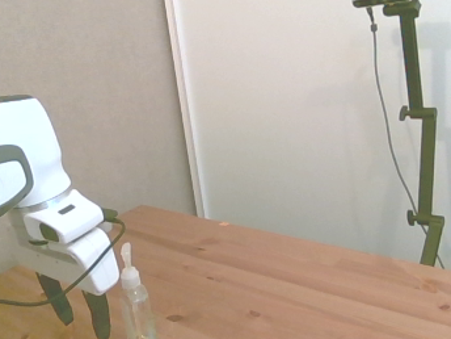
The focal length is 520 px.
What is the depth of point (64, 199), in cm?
65.9
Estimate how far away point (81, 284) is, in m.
0.661
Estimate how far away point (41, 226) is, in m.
0.634
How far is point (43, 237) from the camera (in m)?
0.640
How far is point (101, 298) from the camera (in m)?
0.691
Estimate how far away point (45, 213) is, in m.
0.639
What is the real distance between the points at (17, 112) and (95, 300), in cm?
26.2
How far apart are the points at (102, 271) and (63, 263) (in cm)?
6.5
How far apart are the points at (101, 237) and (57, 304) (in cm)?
18.1
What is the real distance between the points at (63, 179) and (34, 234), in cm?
7.6
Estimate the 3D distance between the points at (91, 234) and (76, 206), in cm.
4.0
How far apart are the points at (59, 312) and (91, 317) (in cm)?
8.7
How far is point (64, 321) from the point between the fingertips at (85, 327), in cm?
4.1
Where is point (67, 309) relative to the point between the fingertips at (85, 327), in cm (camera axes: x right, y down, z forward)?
-3.3, -2.0, 2.2
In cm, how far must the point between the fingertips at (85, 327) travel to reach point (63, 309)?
4.6
